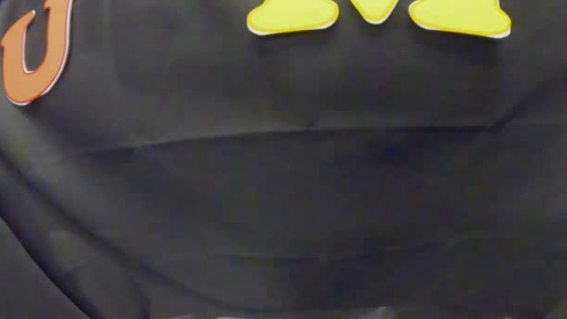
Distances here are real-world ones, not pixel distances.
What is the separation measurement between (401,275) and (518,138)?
44.8cm

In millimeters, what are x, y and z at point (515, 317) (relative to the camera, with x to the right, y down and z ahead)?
(779, 600, 658)

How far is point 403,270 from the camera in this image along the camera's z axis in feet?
1.99

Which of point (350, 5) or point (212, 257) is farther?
point (212, 257)

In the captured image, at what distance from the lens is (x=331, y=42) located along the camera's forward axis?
15.00 inches

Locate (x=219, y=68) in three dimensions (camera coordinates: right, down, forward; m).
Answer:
(-0.099, -0.154, 0.416)

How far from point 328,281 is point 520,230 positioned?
0.48 metres

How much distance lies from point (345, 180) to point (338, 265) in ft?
0.84

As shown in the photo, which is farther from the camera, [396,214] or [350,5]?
[396,214]

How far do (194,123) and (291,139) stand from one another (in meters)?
0.16

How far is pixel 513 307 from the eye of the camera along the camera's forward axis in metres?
0.64

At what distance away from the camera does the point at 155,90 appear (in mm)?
439

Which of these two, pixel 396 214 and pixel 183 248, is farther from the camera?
pixel 183 248

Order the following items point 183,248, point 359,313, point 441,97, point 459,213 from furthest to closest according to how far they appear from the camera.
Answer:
point 359,313 → point 183,248 → point 459,213 → point 441,97

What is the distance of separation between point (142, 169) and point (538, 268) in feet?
3.33

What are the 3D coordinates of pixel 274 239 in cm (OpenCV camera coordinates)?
(-2.1, 17.9, 58.1)

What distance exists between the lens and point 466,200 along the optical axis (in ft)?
1.60

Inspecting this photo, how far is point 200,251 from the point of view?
620 mm

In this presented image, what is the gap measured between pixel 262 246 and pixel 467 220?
0.43m

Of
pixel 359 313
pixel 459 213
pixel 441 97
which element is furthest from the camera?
pixel 359 313

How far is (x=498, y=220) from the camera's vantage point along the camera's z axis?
505 mm

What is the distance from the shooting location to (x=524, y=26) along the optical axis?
30.9 cm

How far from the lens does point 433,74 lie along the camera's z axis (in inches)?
15.09
